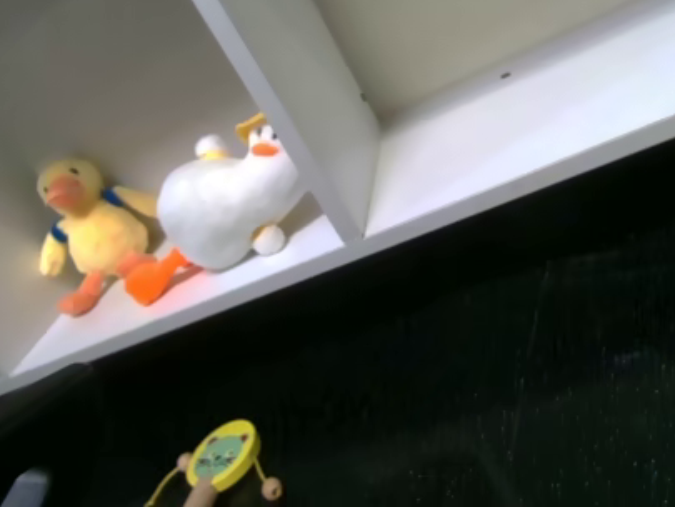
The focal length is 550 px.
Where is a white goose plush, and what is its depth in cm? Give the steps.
Location: (220, 199)
Endpoints: (184, 165), (227, 267)
Apparent span = √((227 − 184)² + (267 − 165)²) = 111 px
True span ≈ 7.5 cm
Depth = focal length × true span / apparent span = 550 × 7.5 / 111 = 37.2 cm
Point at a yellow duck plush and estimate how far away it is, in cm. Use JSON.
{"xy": [84, 232], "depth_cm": 47.0}
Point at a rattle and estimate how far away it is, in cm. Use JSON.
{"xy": [222, 457], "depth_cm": 35.2}
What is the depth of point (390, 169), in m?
0.391
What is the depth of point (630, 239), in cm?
34.5
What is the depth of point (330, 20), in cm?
45.2
